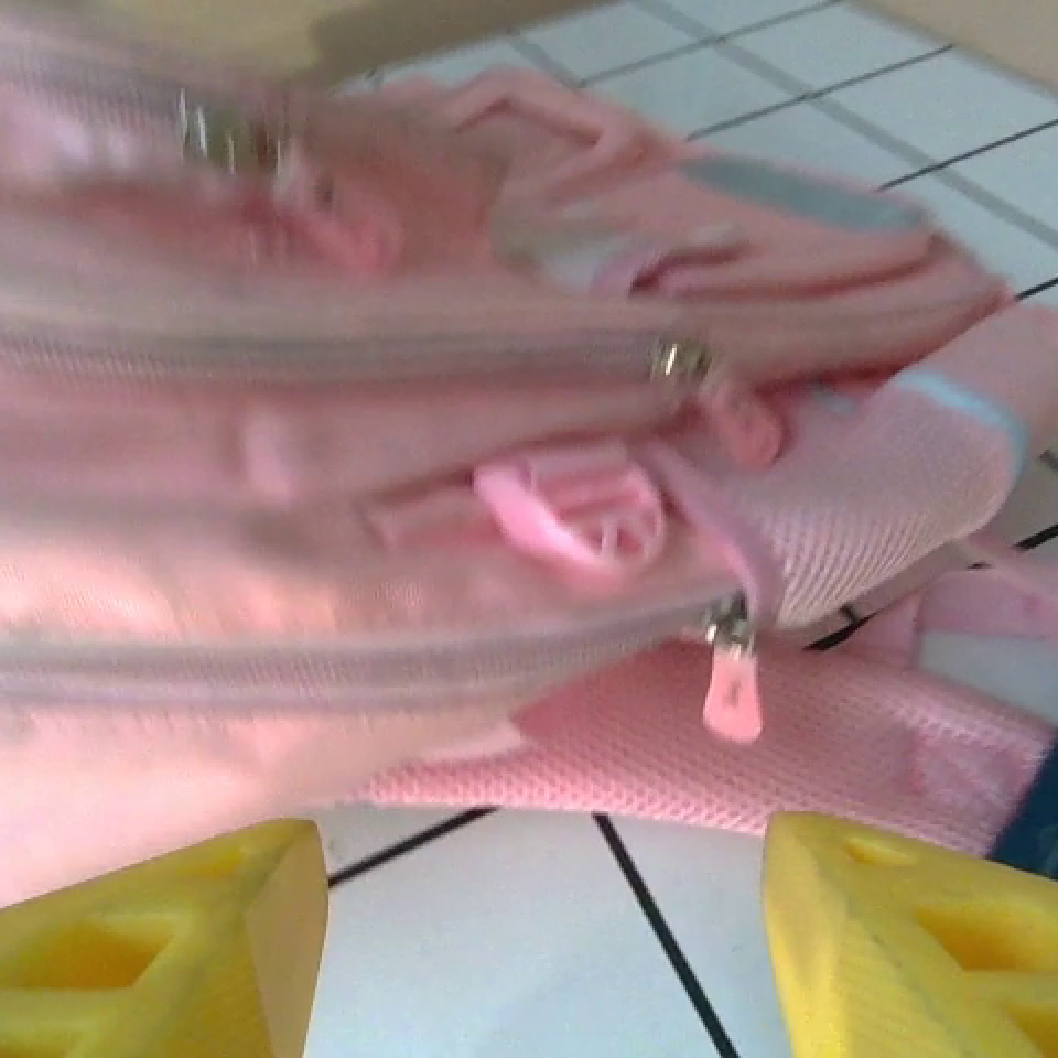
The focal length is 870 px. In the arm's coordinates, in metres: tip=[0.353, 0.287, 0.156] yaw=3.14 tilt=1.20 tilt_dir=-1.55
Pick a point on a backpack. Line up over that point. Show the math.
Backpack: pixel (369, 441)
Going straight down, the gripper lands: below the image
Offset right in the image ≈ -0.032 m
Offset up in the image ≈ 0.088 m
Image right, in the arm's axes = (cos(yaw), sin(yaw)) = (cos(3.14), sin(3.14)) = (-1.000, 0.002)
Image up, in the arm's axes = (-sin(yaw), cos(yaw)) = (-0.002, -1.000)
Move = offset right * image right + offset up * image up = -0.032 * (-1.000, 0.002) + 0.088 * (-0.002, -1.000) = (0.032, -0.088) m
Goal = tip + move = (0.353, 0.287) + (0.032, -0.088) = (0.385, 0.199) m
Distance to move = sqrt(0.032^2 + (-0.088)^2) = 0.094 m
Lined up before moving (within 0.02 m)? 0.094 >= 0.02, so no
